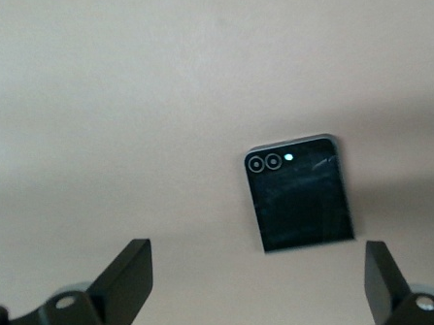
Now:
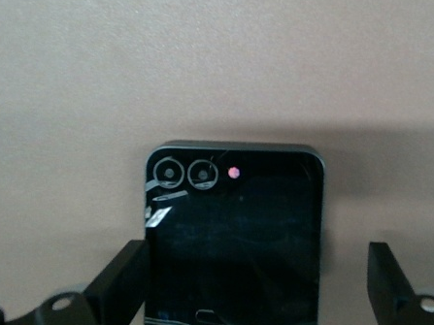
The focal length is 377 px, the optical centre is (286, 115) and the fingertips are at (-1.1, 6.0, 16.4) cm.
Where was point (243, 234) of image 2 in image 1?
[301, 188]
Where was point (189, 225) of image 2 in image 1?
[273, 189]
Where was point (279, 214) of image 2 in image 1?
[316, 173]
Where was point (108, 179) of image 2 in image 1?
[226, 175]
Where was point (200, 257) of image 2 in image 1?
[282, 205]
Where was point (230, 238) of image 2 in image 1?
[295, 191]
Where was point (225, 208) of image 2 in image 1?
[289, 176]
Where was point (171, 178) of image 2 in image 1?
[258, 167]
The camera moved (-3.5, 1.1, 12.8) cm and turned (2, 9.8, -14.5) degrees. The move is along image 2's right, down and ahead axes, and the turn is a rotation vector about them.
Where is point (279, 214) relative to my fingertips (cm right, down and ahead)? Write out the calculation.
Match in image 1: (316, 173)
Lens distortion: small
Corrected for the turn = (316, 173) rotated by (-2, -9.8, 14.5) degrees = (235, 184)
Parallax in x = 235 - 279 = -44 px
Pixels from centre = 235 - 286 = -51 px
Depth = (focal length * move right - pixels from centre * move ahead) / parallax = (377 * (-3.5) - (-51) * 12.8) / (-44) = (-1319.5 - (-652.8)) / (-44) = -666.7 / (-44) = 15.2 cm
Right of the camera = (x - centre x) * depth / focal length = (279 - 286) * 15.2 / 377 = -0.3 cm
Down from the camera = (y - centre y) * depth / focal length = (214 - 115) * 15.2 / 377 = 4.0 cm
Offset = (right, down, depth) - fingertips = (-0.3, 4.0, 15.2) - (-1.1, 6.0, 16.4) = (0.8, -2.0, -1.2) cm
Between the fingers? no
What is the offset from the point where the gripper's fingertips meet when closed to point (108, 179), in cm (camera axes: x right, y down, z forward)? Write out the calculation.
Match in image 1: (226, 175)
Lens distortion: small
Corrected for the turn = (226, 175) rotated by (-2, -9.8, 14.5) degrees = (142, 165)
Parallax in x = 142 - 108 = 34 px
Pixels from centre = 142 - 286 = -144 px
Depth = (focal length * move right - pixels from centre * move ahead) / parallax = (377 * (-3.5) - (-144) * 12.8) / 34 = (-1319.5 - (-1843.2)) / 34 = 523.7 / 34 = 15.4 cm
Right of the camera = (x - centre x) * depth / focal length = (108 - 286) * 15.4 / 377 = -7.3 cm
Down from the camera = (y - centre y) * depth / focal length = (179 - 115) * 15.4 / 377 = 2.6 cm
Offset = (right, down, depth) - fingertips = (-7.3, 2.6, 15.4) - (-1.1, 6.0, 16.4) = (-6.2, -3.4, -1.0) cm
Between the fingers? no
